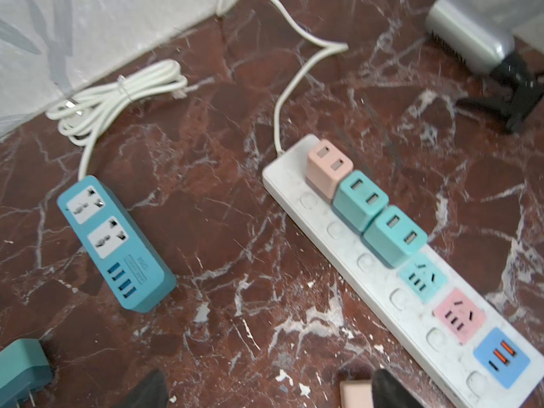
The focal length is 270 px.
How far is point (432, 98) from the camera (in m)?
0.356
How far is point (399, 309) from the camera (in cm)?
24.3
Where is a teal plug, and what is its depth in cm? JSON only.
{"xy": [16, 372], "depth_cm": 24.8}
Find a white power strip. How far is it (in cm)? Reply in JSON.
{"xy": [477, 392], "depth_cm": 21.8}
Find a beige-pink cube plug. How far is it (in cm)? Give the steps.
Location: (329, 167)
Opposite edges: (311, 186), (341, 152)
Apparent size = sqrt((341 - 311)^2 + (186 - 152)^2) = 45 px
Physical size ≈ 4.3 cm
Depth = focal length * physical size / apparent size = 270 * 4.3 / 45 = 25.8 cm
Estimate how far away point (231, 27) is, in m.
0.423
